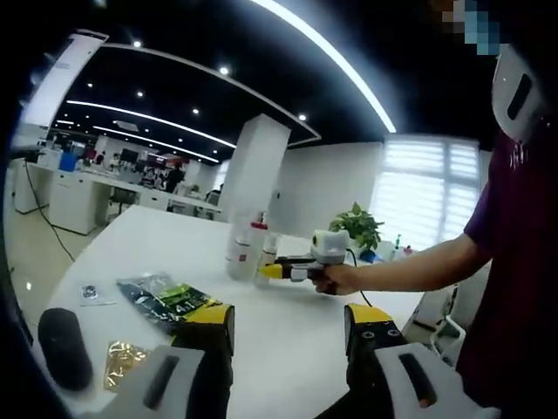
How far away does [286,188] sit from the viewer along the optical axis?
3.880 metres

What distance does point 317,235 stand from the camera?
0.397 meters

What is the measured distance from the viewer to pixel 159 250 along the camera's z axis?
0.369 m

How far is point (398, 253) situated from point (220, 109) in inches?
152.32

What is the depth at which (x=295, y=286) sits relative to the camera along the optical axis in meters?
0.427

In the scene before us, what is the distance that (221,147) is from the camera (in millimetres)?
4736

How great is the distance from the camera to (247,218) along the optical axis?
41.3 cm

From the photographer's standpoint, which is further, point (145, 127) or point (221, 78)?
point (145, 127)

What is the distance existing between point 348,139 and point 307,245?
8.552 ft

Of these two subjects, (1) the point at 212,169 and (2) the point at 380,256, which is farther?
(1) the point at 212,169

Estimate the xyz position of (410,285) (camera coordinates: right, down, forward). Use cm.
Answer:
(24.0, 12.3, 28.6)

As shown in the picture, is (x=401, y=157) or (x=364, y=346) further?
(x=401, y=157)

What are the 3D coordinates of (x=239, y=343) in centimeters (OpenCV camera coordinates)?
(-5.6, 14.5, 18.1)

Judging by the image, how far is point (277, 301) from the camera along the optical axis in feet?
1.069

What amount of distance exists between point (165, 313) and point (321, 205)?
309.2 cm

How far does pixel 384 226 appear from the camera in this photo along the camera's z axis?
2304mm

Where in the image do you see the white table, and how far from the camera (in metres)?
(287, 340), 0.211 metres

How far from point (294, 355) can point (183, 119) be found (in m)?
5.020

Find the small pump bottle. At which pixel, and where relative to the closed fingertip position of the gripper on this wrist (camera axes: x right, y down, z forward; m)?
(268,259), offset (-0.035, 0.031, 0.266)
